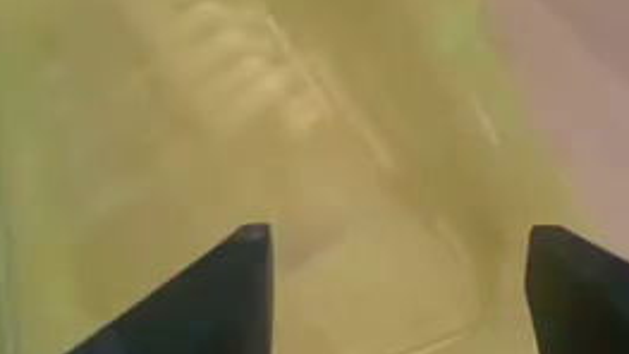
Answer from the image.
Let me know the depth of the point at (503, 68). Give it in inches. It's roughly 7.7 inches from the lens.
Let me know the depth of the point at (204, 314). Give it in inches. It's roughly 3.0 inches from the lens.
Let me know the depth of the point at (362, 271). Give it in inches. It's roughly 7.5 inches from the lens.
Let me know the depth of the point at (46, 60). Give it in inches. It's roughly 10.1 inches from the lens.
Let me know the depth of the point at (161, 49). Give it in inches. It's roughly 9.5 inches from the lens.
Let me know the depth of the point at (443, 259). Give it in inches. It's roughly 7.2 inches from the lens.
